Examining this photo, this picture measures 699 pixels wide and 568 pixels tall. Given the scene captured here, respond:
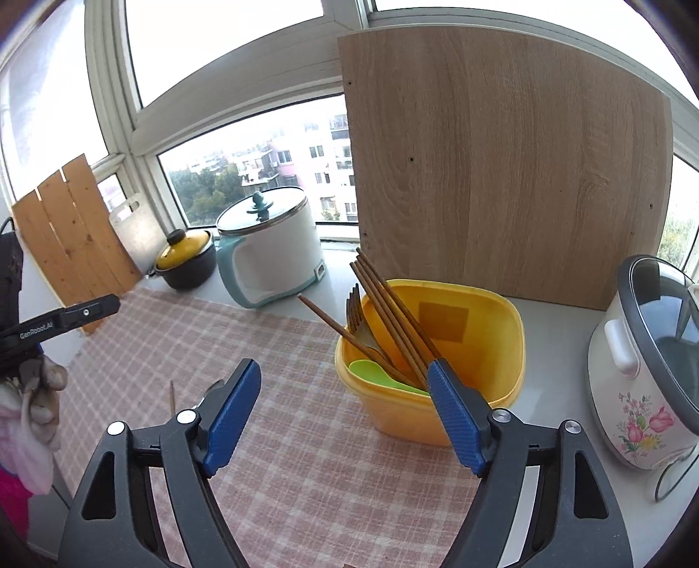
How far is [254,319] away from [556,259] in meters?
0.50

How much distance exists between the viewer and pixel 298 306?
1.472ft

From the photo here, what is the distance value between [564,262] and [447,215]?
20.6 cm

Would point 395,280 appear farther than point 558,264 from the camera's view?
No

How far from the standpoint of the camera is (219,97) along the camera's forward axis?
38.4cm

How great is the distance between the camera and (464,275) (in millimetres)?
399

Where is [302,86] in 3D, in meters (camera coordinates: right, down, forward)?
(-0.070, -0.340, 0.349)

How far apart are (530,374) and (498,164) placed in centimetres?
28.0

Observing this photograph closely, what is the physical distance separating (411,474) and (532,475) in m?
0.14

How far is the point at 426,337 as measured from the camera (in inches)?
8.98

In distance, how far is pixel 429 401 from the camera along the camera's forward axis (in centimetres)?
15.4

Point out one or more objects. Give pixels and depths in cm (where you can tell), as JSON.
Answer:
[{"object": "wooden board", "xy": [507, 171], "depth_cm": 28.6}, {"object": "floral rice cooker", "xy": [642, 363]}]

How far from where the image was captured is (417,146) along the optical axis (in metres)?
0.32

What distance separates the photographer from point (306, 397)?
1.046ft

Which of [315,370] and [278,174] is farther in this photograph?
[278,174]

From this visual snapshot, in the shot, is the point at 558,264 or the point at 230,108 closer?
the point at 558,264

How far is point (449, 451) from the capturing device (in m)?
0.23

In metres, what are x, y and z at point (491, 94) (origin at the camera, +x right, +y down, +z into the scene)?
(0.187, -0.251, 0.236)
